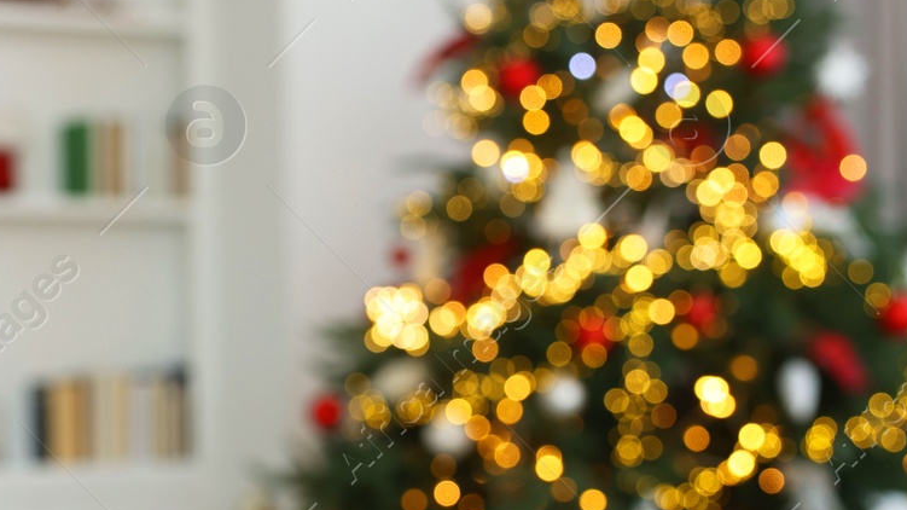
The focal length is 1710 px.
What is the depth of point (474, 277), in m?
3.19
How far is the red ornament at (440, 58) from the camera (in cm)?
328.7
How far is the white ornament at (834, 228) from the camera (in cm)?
310.9
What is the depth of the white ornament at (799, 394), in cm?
296.1
